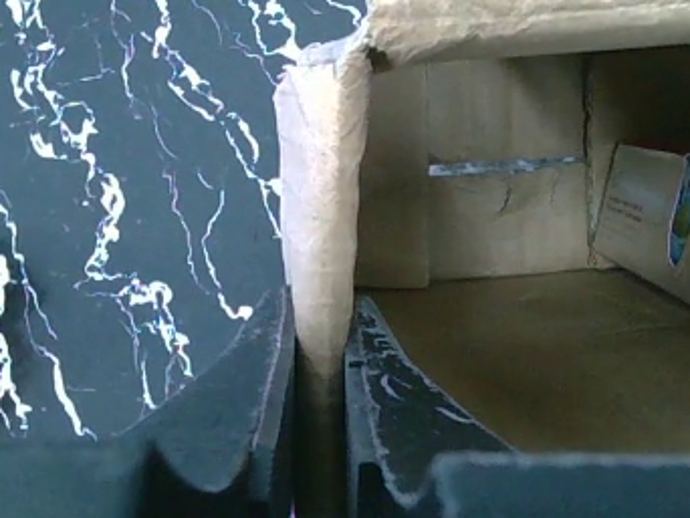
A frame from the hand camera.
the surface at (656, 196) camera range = 11 in.
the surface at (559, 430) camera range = 8 in.
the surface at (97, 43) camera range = 20 in.
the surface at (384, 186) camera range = 12 in.
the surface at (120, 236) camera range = 19 in.
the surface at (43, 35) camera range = 21 in.
